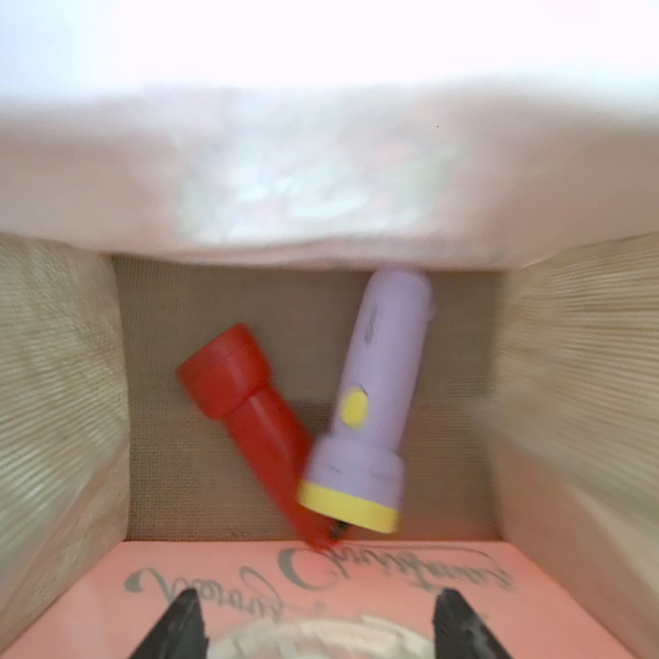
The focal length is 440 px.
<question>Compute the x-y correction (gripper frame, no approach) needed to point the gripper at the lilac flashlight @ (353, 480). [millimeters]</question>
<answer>right by 17; down by 54</answer>
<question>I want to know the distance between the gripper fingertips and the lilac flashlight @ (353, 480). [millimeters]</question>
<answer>113</answer>
